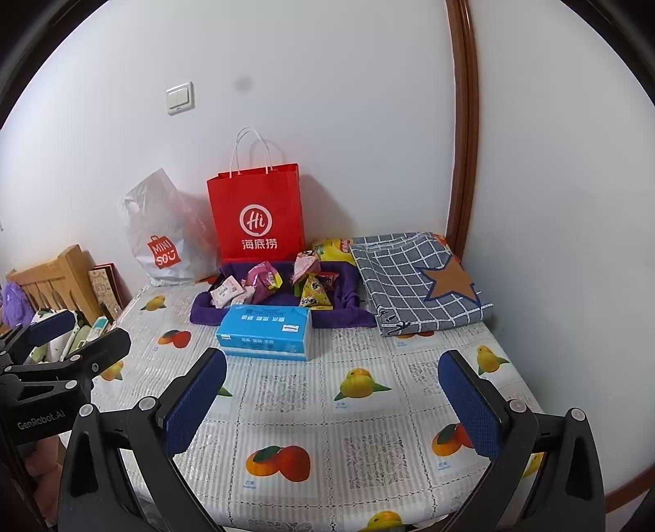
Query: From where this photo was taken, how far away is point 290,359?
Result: The depth is 0.404 m.
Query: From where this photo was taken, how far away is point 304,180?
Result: The depth is 0.653 m.
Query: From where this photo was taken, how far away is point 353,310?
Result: The depth is 0.471 m.
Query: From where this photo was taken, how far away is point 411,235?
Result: The depth is 0.681 m.
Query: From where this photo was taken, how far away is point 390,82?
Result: The depth is 0.512 m.
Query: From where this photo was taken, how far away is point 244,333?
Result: The depth is 0.387 m.
